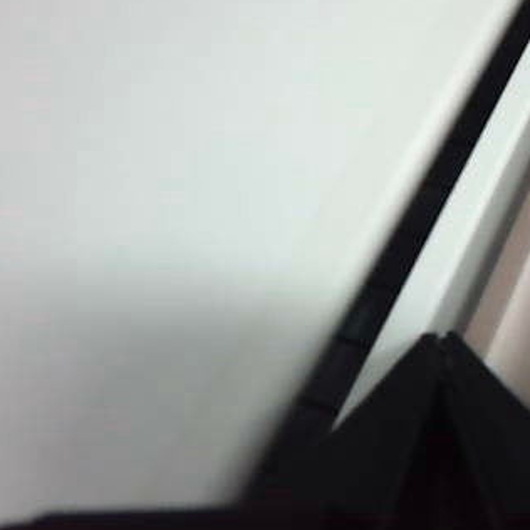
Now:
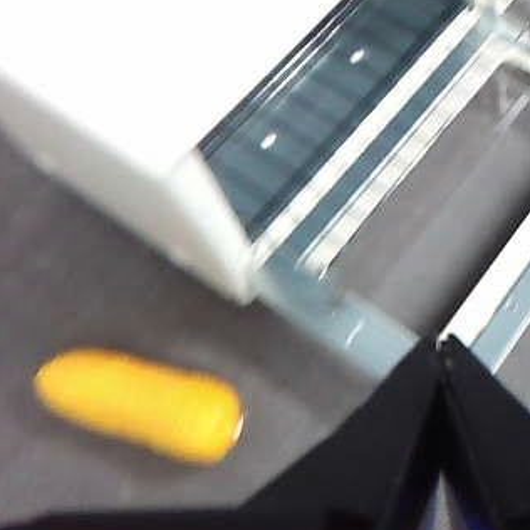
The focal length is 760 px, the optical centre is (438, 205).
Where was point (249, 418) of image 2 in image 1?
out of view
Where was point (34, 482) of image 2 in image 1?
out of view
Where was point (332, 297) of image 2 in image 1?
out of view
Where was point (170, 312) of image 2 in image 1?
out of view
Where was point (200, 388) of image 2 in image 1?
out of view
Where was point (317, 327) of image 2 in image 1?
out of view
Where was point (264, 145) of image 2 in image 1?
out of view
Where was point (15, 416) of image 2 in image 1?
out of view
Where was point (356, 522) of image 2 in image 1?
on the gripper
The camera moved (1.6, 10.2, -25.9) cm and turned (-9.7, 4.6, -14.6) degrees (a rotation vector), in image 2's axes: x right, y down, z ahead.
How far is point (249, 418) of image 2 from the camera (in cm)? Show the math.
Match in image 1: out of view, so can't triangulate
Depth by eye ≈ 49.1 cm
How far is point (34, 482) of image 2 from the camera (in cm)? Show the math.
Match in image 1: out of view, so can't triangulate
Depth by eye ≈ 47.5 cm
